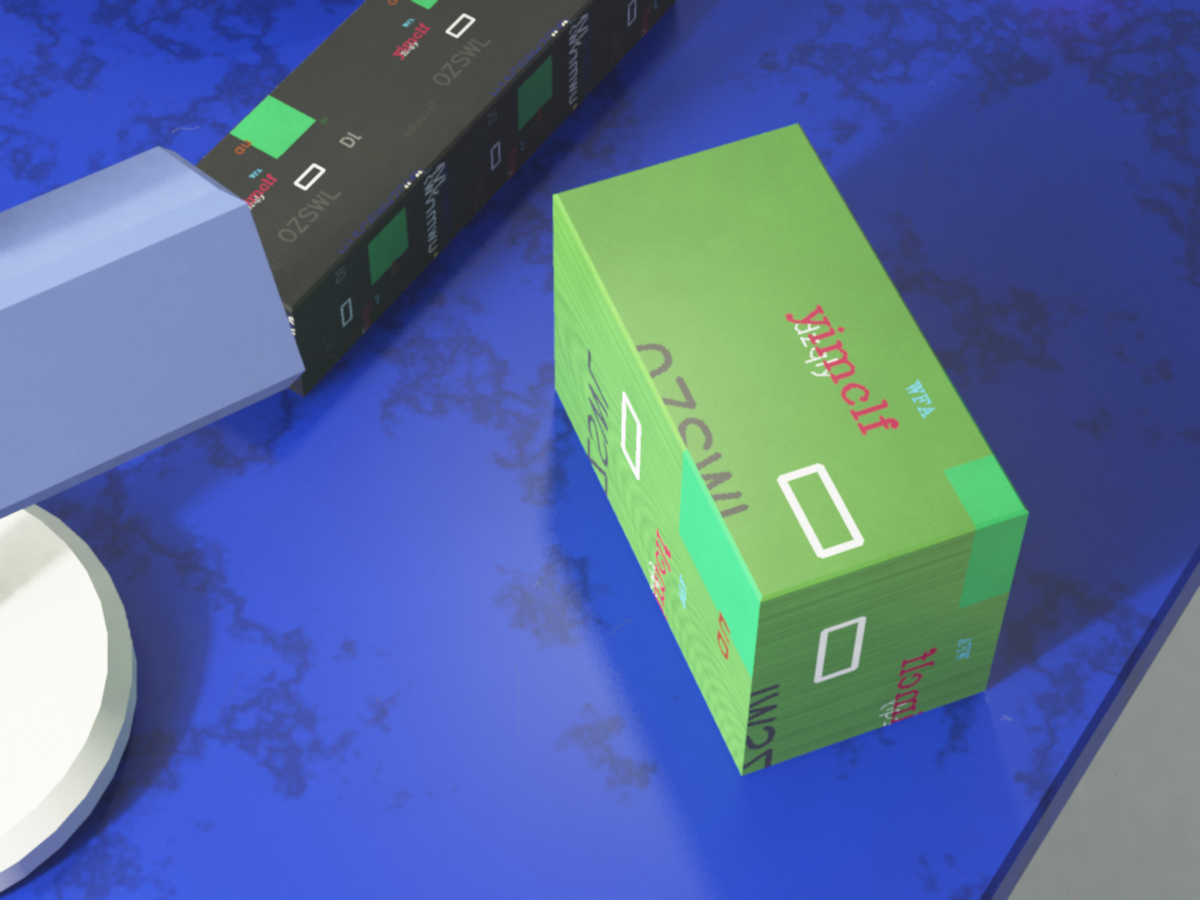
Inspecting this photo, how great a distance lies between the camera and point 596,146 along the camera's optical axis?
0.733m

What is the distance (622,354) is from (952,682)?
11.0cm

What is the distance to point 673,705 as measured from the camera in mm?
630

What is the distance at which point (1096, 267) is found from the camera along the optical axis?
2.327 feet

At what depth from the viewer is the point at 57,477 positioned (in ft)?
0.952

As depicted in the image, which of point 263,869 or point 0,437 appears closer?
point 0,437

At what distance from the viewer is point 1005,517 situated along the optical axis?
1.870 feet

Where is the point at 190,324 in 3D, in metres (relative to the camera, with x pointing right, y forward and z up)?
(-0.045, 0.291, 0.014)

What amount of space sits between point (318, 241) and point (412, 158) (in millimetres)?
36

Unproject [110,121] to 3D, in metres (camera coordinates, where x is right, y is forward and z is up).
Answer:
(-0.135, 0.737, 0.091)

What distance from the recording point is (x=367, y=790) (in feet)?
2.022

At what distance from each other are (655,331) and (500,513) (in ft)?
0.279

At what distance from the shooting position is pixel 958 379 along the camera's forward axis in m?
0.687

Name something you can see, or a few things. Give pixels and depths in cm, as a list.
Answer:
- box (780, 446): 58.0 cm

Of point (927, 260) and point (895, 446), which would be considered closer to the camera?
point (895, 446)

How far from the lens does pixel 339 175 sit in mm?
678

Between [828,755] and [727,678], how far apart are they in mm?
37

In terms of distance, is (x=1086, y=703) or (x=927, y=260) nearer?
(x=1086, y=703)
